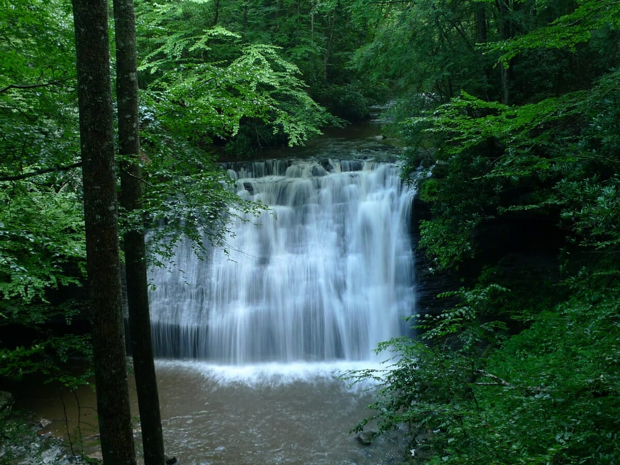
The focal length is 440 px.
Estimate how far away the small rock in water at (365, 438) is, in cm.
735.9
